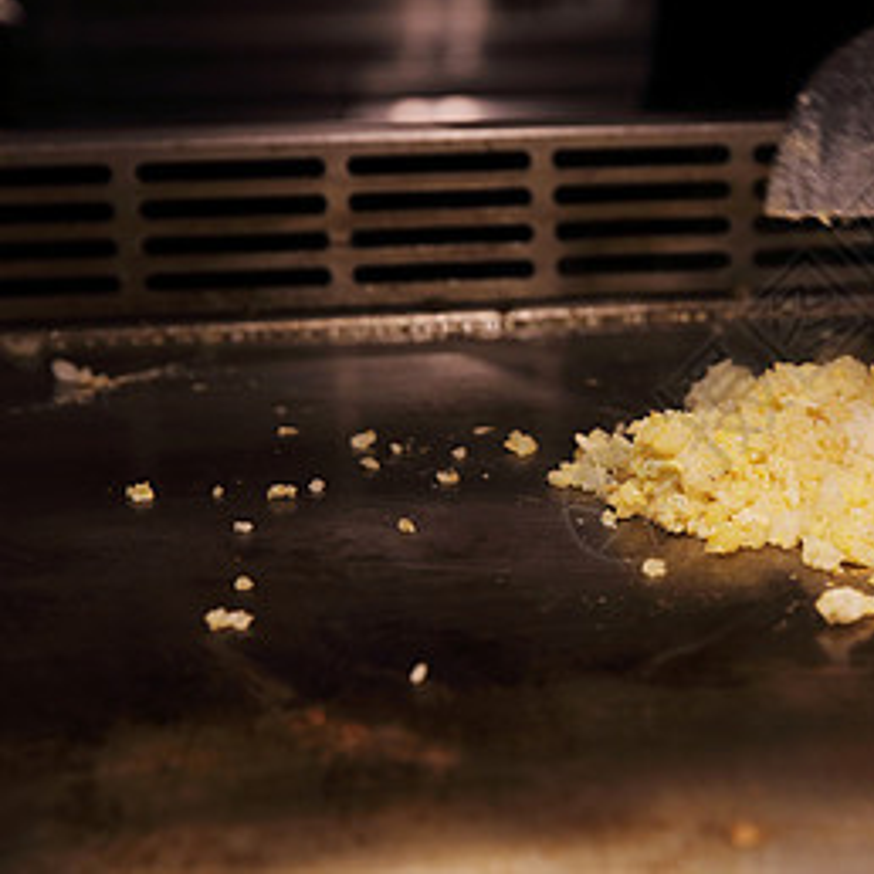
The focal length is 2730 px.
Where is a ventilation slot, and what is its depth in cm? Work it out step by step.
Position in the image: (232, 171)
Opposite edges: (140, 174), (320, 167)
Size in pixels = sqrt((320 - 140)**2 + (174 - 167)**2) = 180 px
Actual size ~ 7.7 cm
Distance from the camera = focal length * actual size / size in pixels = 2730 * 7.7 / 180 = 116.8 cm
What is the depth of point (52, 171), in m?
1.164
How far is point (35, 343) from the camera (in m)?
1.149
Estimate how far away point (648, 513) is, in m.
0.978
